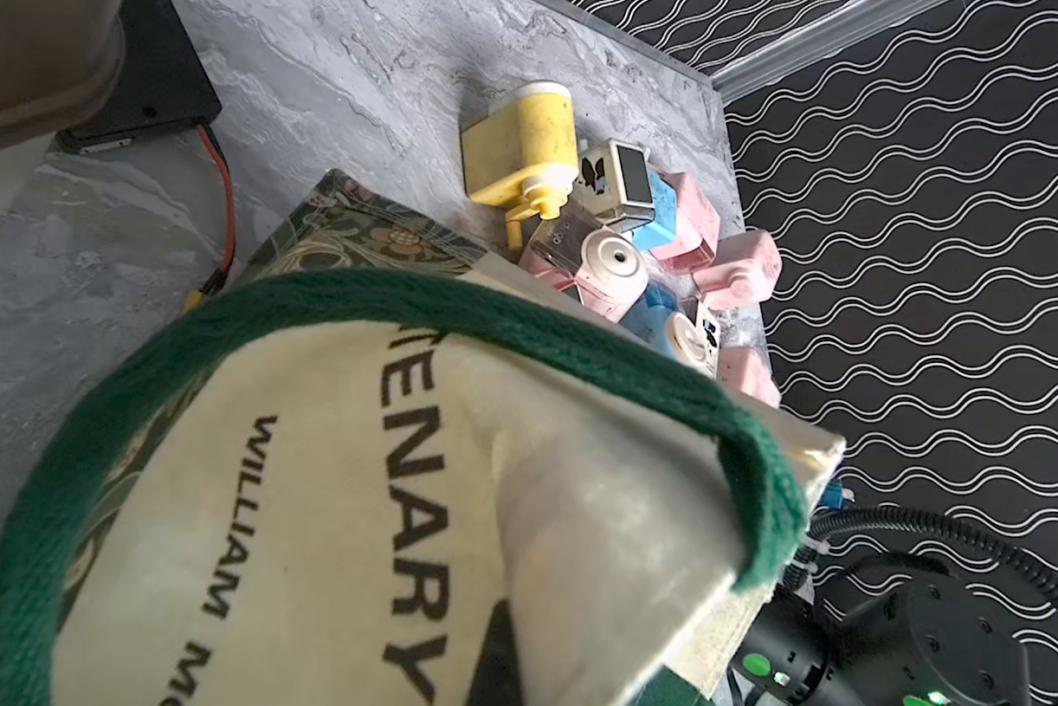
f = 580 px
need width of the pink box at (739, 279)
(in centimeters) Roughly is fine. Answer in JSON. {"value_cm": 7}
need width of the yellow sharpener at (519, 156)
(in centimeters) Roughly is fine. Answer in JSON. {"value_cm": 9}
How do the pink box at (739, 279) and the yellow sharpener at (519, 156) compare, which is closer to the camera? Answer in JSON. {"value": "yellow sharpener"}
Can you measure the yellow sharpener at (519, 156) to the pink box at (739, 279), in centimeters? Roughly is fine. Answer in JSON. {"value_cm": 33}
